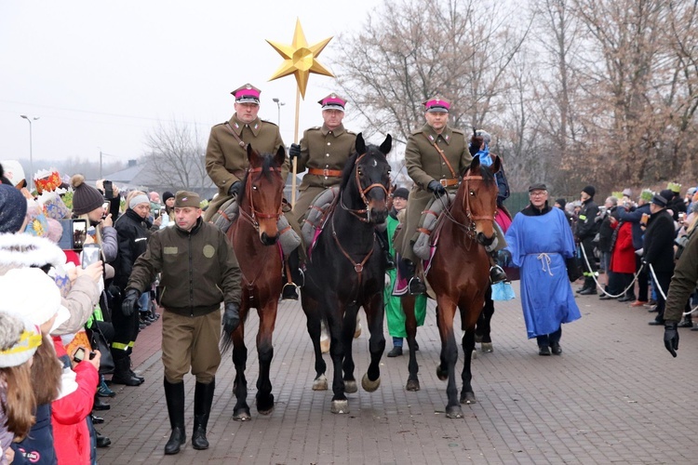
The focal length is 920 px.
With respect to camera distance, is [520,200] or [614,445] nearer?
[614,445]

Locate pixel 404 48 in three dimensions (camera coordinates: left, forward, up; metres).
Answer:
(-2.31, 38.53, 7.68)

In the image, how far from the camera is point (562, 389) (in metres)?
10.4

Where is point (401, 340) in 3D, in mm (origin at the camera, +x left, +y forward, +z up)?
(-777, 13625, -1602)

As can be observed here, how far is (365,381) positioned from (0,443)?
20.5 ft

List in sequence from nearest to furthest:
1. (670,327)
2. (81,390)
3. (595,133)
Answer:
1. (81,390)
2. (670,327)
3. (595,133)

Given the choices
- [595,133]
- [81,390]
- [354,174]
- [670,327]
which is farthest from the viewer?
[595,133]

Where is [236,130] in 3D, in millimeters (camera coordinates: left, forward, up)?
(1217, 10008, 1106)

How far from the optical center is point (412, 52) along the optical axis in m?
38.6

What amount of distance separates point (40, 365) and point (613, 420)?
6148 mm

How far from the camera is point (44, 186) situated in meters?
8.59

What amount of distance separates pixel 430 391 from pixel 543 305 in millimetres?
3173

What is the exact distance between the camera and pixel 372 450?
7.87m

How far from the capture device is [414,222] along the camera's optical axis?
10.4 metres

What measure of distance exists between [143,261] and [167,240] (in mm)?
275

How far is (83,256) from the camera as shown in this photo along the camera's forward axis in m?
6.23

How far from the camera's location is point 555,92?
131 ft

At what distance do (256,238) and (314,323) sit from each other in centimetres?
181

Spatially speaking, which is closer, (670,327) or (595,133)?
(670,327)

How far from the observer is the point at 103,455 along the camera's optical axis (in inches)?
305

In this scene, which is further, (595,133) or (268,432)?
(595,133)

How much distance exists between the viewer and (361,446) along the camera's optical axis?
26.3ft

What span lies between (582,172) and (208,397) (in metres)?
30.4
